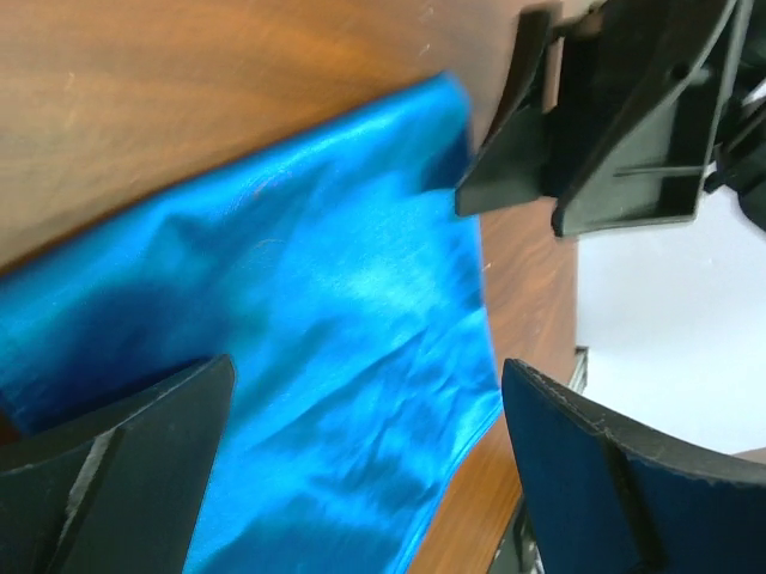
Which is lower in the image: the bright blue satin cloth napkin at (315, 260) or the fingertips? the fingertips
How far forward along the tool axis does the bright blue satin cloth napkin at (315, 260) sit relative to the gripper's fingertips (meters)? 0.053
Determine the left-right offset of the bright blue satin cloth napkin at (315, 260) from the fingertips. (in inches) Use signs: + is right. -0.8
